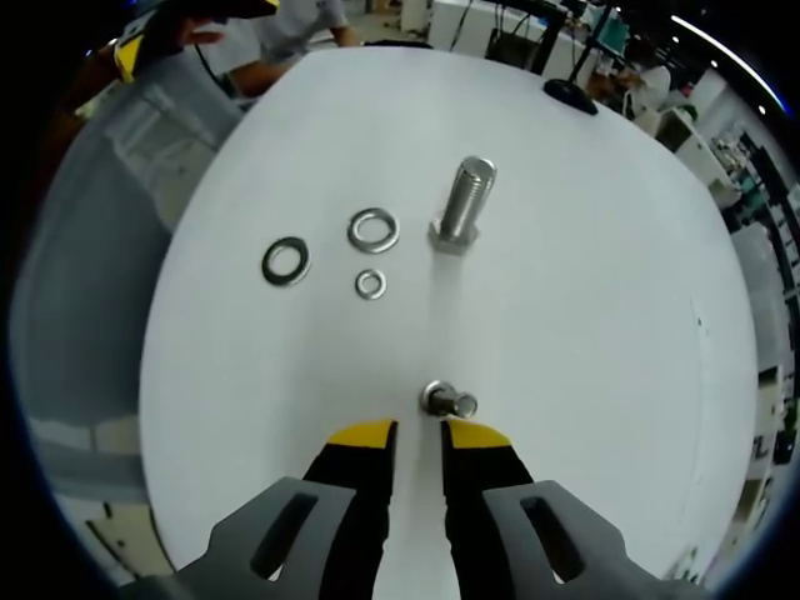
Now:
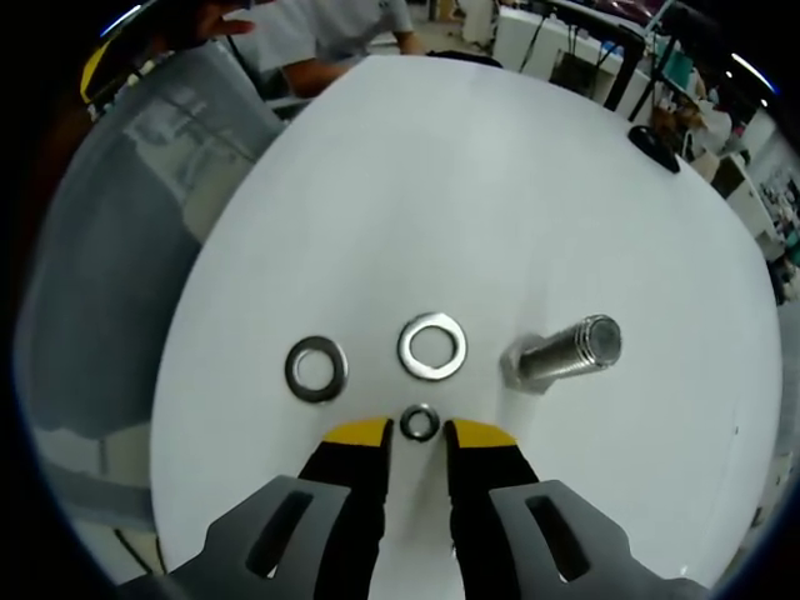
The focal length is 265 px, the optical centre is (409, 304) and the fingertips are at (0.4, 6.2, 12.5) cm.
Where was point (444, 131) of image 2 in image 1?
[377, 102]
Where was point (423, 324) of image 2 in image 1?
[366, 216]
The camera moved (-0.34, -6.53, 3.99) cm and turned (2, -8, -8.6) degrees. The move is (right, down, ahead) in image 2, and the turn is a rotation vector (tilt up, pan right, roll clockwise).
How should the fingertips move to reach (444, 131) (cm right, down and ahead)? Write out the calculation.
Same point in image 1: (377, 102)
Lens distortion: too large to triangulate
Depth ≈ 19.2 cm
Right of the camera ≈ 3.0 cm
Down from the camera ≈ -14.9 cm
From the fingertips = (right, down, depth) - fingertips = (3.0, -14.9, 19.2) - (0.4, 6.2, 12.5) = (2.6, -21.1, 6.7) cm
Between the fingers? no
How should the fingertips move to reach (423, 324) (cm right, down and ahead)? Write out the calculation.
Same point in image 1: (366, 216)
Lens distortion: small
Without the rotation = (366, 216) rotated by (-2, 8, 8.6) degrees = (416, 224)
Shift in y = 224 - 324 = -100 px
Pixels from centre = 224 - 304 = -80 px
Depth = (focal length * move down - pixels from centre * move ahead) / shift = (265 * (-6.53) - (-80) * 3.99) / (-100) = (-1730.45 - (-319.2)) / (-100) = -1411.25 / (-100) = 14.1 cm
Right of the camera = (x - centre x) * depth / focal length = (423 - 409) * 14.1 / 265 = 0.7 cm
Down from the camera = (y - centre y) * depth / focal length = (324 - 304) * 14.1 / 265 = 1.1 cm
From the fingertips = (right, down, depth) - fingertips = (0.7, 1.1, 14.1) - (0.4, 6.2, 12.5) = (0.3, -5.1, 1.6) cm
Between the fingers? no
